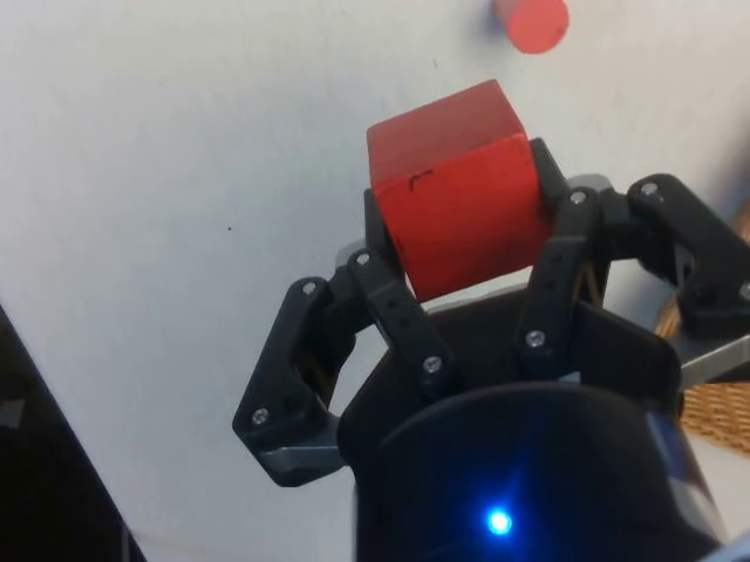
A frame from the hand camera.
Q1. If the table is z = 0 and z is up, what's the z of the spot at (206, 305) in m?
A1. 0.000 meters

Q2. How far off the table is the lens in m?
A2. 0.414 meters

